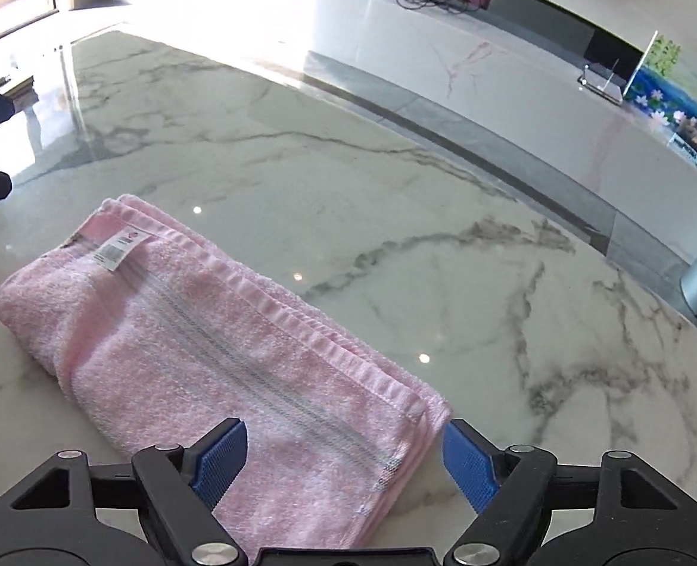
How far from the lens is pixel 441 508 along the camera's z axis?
0.270m

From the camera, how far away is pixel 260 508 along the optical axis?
23.1cm

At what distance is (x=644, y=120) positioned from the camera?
1136mm

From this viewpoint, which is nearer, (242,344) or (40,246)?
(242,344)

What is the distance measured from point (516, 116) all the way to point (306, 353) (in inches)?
52.15

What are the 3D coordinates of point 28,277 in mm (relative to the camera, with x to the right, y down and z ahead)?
(-256, -10, 290)

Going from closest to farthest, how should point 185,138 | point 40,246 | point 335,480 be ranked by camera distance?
1. point 335,480
2. point 40,246
3. point 185,138

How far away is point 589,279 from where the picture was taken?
1.447 feet

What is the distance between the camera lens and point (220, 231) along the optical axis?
1.295 ft

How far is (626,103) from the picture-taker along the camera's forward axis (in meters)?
1.188

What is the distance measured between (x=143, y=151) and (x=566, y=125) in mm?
1266

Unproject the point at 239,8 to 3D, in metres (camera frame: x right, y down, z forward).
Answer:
(-0.468, -1.213, 1.641)

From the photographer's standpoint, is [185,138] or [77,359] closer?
[77,359]

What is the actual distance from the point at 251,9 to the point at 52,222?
167.9 cm

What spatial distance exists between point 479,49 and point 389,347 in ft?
4.218

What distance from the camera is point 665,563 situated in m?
0.042

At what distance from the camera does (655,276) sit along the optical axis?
112.9 centimetres

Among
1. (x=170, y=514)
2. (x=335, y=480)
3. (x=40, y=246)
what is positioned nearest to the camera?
(x=170, y=514)

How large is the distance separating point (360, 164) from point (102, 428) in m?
0.376

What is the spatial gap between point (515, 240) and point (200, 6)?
201.4 centimetres

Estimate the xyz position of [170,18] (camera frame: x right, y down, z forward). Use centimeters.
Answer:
(-88.4, -135.0, 182.3)

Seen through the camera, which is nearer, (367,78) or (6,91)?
(6,91)

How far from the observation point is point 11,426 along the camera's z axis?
0.812ft
